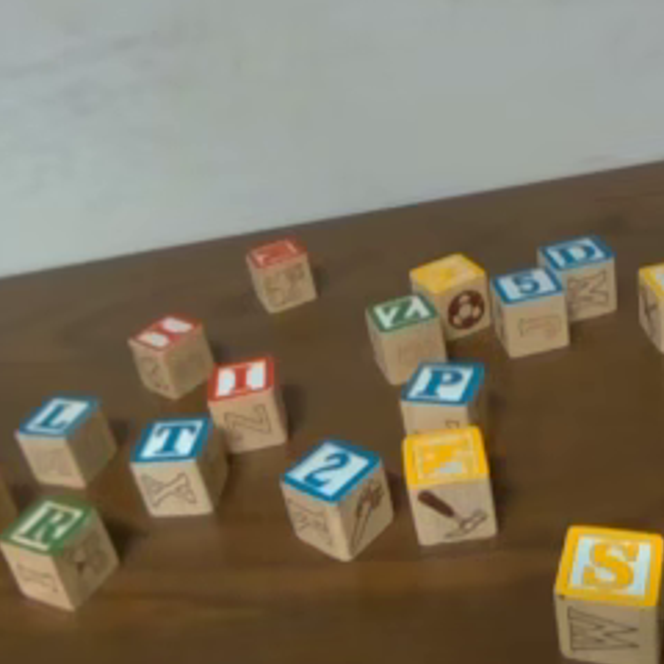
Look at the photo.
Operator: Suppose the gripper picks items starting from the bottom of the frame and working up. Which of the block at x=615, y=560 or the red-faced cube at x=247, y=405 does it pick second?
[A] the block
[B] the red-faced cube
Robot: [B]
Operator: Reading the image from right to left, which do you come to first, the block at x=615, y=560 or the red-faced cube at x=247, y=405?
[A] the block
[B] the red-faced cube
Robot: [A]
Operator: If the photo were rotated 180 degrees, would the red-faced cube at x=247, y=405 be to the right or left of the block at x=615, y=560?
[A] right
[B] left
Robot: [A]
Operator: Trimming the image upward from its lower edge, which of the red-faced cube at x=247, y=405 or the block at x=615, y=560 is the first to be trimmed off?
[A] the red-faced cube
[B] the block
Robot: [B]
